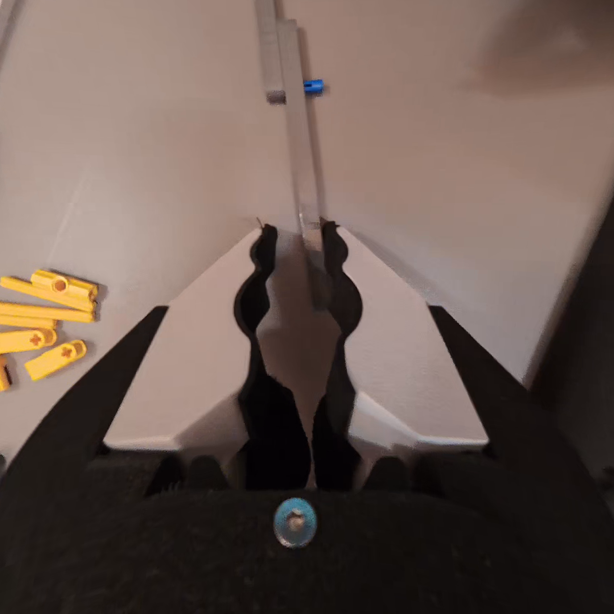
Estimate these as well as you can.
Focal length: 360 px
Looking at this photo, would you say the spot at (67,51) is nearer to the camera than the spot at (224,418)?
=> No
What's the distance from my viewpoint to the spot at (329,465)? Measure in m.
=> 0.161 m
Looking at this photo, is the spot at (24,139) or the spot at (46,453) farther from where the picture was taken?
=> The spot at (24,139)
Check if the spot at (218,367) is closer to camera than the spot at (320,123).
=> Yes
